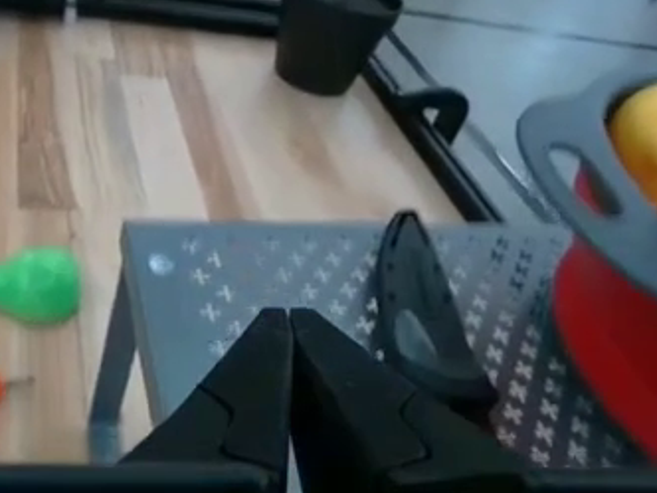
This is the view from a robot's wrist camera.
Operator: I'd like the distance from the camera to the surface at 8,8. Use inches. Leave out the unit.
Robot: 22.4
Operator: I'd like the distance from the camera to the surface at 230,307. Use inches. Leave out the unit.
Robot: 8.6
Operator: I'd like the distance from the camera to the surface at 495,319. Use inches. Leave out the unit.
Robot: 10.3
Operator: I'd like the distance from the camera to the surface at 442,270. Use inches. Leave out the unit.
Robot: 10.0
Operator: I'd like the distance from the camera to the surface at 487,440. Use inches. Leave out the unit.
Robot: 2.6
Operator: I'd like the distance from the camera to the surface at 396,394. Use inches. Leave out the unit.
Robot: 3.0
